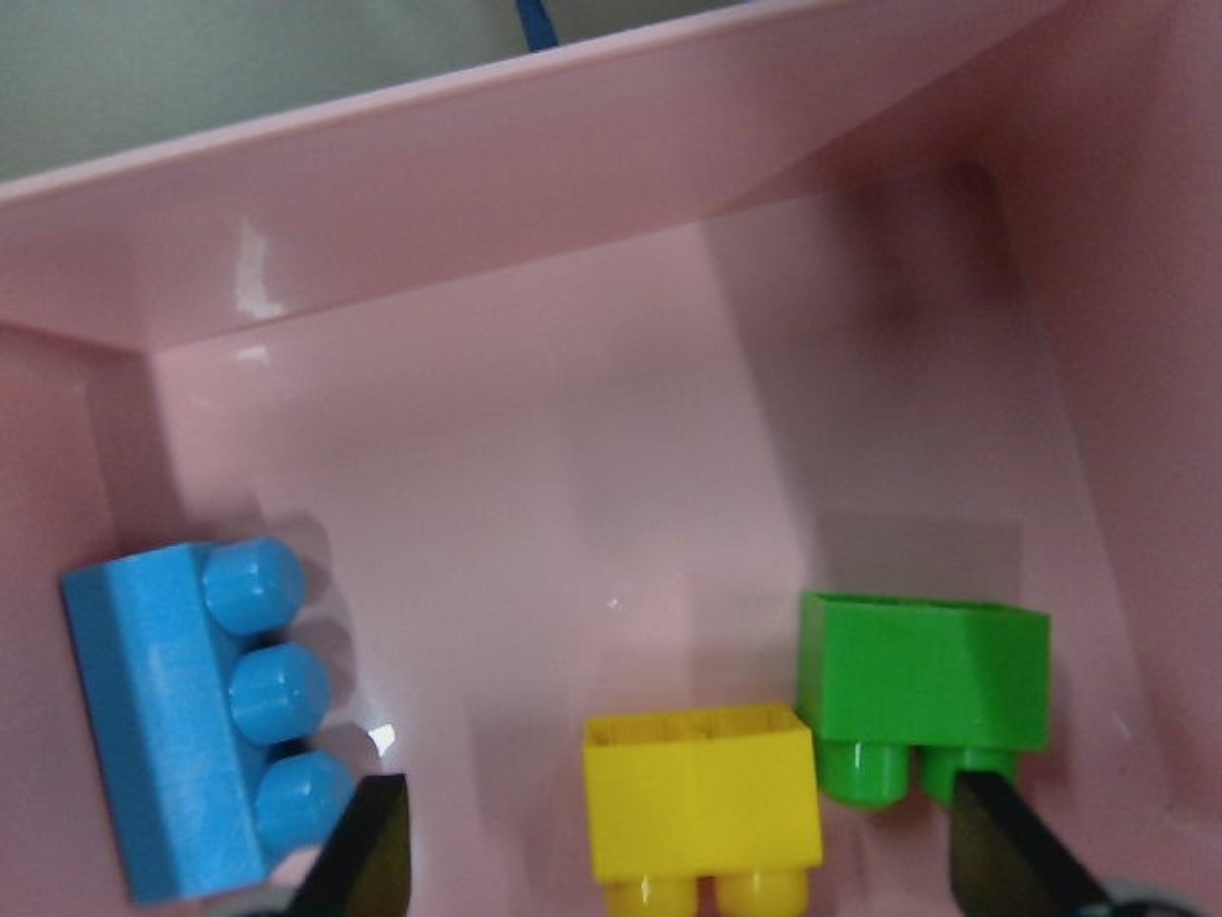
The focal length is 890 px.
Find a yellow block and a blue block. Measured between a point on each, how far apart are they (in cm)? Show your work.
Yellow block: pixel (694, 791), depth ≈ 22.8 cm
Blue block: pixel (197, 705), depth ≈ 23.5 cm
Difference across the image ≈ 13.2 cm
Depth difference = 23.5 − 22.8 = 0.7 cm
Straight-line distance = √(difference across the image² + depth difference²) = √(13.2² + 0.7²) = 13.2 cm
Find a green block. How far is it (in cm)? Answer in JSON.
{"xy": [944, 679], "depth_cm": 22.7}
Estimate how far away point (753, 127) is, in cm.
22.2
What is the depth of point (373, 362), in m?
0.274
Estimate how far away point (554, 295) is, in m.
0.274
